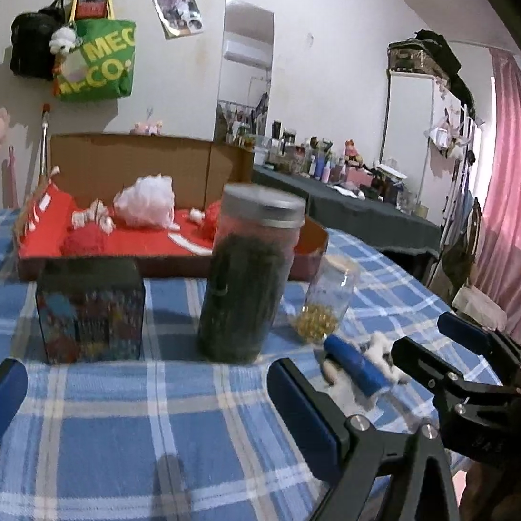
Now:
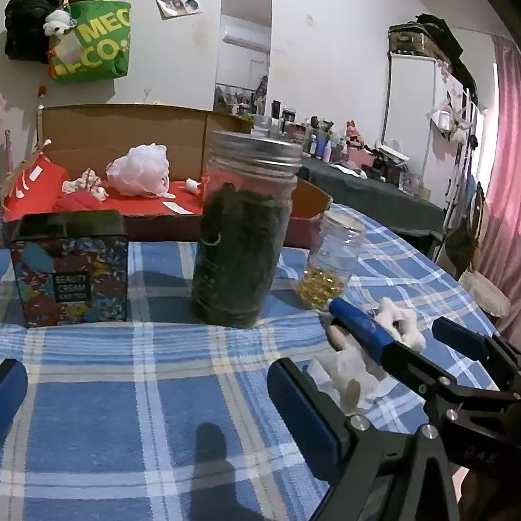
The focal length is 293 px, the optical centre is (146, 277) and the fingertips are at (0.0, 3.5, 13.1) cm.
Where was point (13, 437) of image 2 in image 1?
[43, 467]
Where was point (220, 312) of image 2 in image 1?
[224, 352]
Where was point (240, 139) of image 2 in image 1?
[247, 200]
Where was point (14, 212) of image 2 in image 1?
[28, 248]
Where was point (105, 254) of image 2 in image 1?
[124, 303]
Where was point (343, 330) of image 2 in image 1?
[336, 365]
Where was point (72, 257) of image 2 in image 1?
[93, 305]
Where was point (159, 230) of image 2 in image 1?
[167, 269]
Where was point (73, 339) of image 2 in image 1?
[93, 377]
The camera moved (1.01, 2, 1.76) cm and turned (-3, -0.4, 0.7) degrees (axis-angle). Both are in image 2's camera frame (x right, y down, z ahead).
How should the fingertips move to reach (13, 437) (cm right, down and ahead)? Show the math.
In image 1: (43, 467)
Lens distortion: large, but it has little effect on this depth
Corrected for the turn = (43, 467) rotated by (3, 0.4, -0.7) degrees = (51, 447)
Disparity in x = 51 - 13 = 38 px
Pixels from centre = 51 - 146 = -95 px
Depth = (focal length * move right - pixels from centre * move ahead) / disparity = (293 * 1.01 - (-95) * 1.76) / 38 = (295.93 - (-167.2)) / 38 = 463.13 / 38 = 12.2 cm
Right of the camera: about -6.8 cm
Down from the camera: about 8.1 cm
Offset = (right, down, depth) - fingertips = (-6.8, 8.1, 12.2) - (0.0, 3.5, 13.1) = (-6.8, 4.6, -0.9) cm
Between the fingers? no
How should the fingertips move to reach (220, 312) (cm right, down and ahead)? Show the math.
In image 1: (224, 352)
Lens distortion: too large to triangulate
Depth: about 19.3 cm
Right of the camera: about 5.0 cm
Down from the camera: about 2.4 cm
Offset = (right, down, depth) - fingertips = (5.0, 2.4, 19.3) - (0.0, 3.5, 13.1) = (5.0, -1.1, 6.2) cm
Between the fingers? no
